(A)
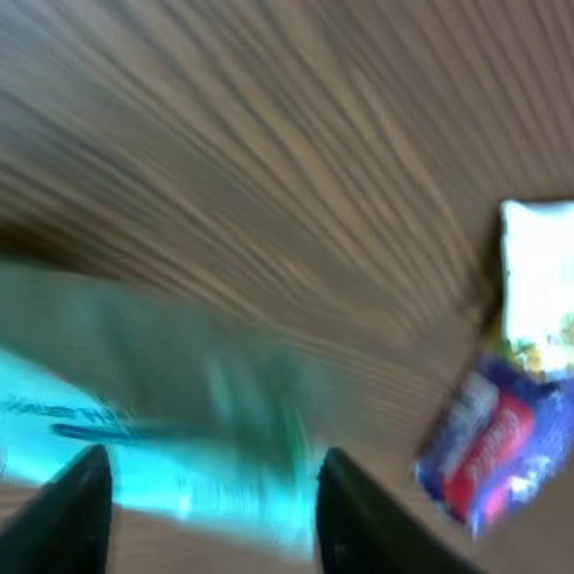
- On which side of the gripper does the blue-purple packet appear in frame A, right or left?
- Right
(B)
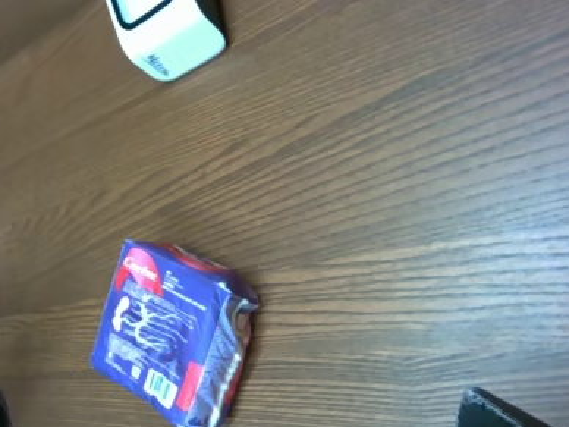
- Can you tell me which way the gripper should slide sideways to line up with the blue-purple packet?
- Left
